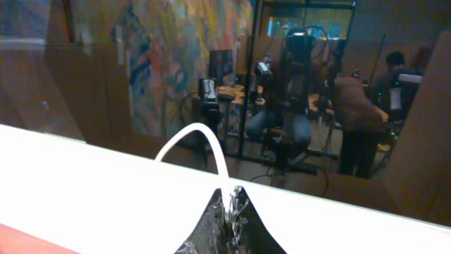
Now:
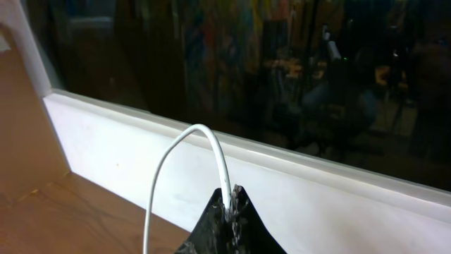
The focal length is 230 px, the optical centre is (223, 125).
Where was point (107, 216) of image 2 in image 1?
out of view
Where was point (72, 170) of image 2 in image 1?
out of view
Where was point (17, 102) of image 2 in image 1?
out of view
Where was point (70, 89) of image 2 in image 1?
out of view
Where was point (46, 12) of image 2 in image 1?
out of view
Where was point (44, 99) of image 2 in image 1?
out of view
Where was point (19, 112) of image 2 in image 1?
out of view
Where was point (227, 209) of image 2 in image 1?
on the gripper
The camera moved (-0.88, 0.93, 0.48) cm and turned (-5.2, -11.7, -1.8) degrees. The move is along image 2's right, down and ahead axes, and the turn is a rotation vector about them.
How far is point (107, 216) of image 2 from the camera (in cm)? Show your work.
Match in image 1: out of view, so can't triangulate
Estimated depth: about 81.8 cm
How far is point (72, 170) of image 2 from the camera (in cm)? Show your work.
Match in image 1: out of view, so can't triangulate
Estimated depth: about 102.8 cm
